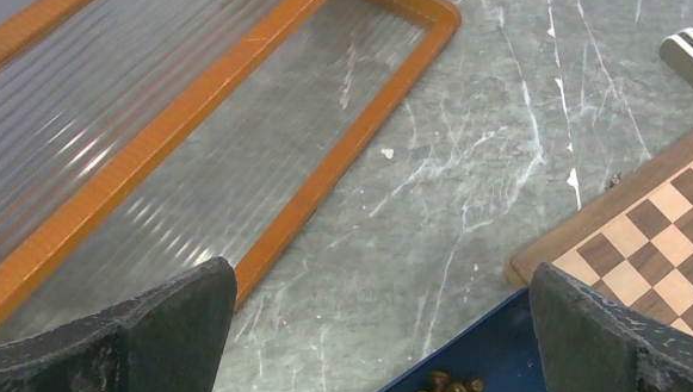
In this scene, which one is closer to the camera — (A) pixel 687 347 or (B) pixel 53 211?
(A) pixel 687 347

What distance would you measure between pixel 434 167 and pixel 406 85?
8.7 centimetres

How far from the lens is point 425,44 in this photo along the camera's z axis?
1.716 feet

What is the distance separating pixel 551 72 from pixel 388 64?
0.176m

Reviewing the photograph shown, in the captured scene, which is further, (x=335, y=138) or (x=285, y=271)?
(x=335, y=138)

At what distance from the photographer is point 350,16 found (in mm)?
568

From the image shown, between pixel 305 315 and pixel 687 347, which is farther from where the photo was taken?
pixel 305 315

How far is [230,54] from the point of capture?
1.096ft

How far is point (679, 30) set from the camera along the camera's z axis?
1.858ft

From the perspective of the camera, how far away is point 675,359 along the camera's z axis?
0.072 meters

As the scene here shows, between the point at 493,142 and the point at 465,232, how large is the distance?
10.4 centimetres

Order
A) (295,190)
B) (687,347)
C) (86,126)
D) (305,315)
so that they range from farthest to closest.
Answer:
(295,190) → (305,315) → (86,126) → (687,347)

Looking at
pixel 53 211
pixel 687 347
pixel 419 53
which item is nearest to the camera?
pixel 687 347

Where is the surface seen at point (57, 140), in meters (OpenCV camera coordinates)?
(-0.173, -0.034, 0.331)

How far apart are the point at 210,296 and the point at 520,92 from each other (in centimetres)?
46.2

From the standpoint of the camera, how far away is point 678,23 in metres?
0.572

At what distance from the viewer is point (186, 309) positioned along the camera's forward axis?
120 mm

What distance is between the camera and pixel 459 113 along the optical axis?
1.666ft

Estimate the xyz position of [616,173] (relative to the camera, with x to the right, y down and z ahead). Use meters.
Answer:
(0.261, -0.022, 0.473)

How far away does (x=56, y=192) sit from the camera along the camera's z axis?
30.2 cm

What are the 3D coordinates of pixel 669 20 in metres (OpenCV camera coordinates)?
(0.383, -0.209, 0.573)

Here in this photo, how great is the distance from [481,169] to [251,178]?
0.695ft

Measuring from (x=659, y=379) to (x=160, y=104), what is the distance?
0.320 m
